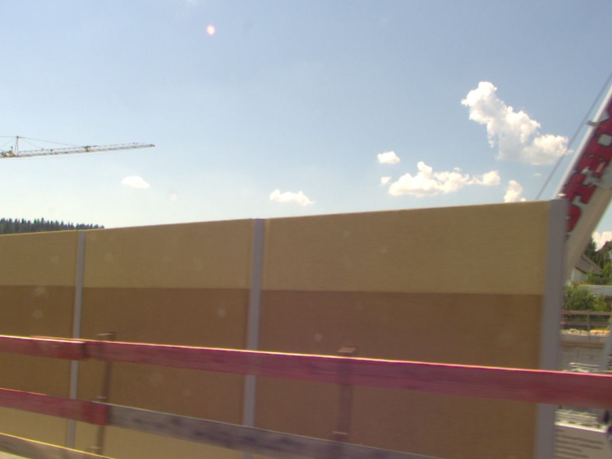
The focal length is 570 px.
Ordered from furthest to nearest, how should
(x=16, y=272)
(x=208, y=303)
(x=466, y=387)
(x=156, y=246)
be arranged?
(x=16, y=272) → (x=156, y=246) → (x=208, y=303) → (x=466, y=387)

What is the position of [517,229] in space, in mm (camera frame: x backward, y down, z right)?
(-8031, 6, 2945)

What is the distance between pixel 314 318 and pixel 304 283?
61cm

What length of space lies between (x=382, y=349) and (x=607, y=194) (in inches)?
266

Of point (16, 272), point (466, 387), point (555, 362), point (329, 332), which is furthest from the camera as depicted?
point (16, 272)

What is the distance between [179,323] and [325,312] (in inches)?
131

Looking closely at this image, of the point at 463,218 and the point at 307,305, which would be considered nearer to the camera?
the point at 463,218

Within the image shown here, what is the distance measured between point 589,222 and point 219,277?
7.98 meters

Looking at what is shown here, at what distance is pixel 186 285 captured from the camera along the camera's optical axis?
11203mm

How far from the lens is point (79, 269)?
1300cm

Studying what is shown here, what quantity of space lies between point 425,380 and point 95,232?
811 cm

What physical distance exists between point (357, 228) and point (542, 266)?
289 centimetres

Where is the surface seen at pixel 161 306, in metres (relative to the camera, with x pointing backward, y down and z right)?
(-11.50, 1.51, -2.95)

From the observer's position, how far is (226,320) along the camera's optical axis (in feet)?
34.7

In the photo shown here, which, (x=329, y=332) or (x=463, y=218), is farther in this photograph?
(x=329, y=332)

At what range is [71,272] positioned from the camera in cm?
1311

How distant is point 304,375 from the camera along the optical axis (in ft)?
31.4

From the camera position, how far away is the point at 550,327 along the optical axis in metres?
7.68

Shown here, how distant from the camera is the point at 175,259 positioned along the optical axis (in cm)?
1141

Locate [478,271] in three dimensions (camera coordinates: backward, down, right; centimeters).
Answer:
(-825, 59, 248)

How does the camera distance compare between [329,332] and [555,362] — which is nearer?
[555,362]

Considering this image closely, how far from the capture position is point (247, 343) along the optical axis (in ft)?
33.7

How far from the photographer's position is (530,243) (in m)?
7.93
